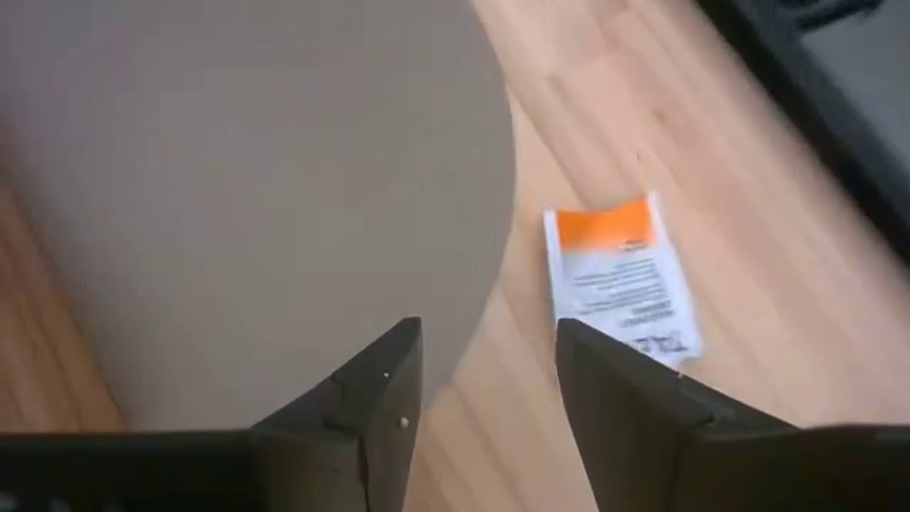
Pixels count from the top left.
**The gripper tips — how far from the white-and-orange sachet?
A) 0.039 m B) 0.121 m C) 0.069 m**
B

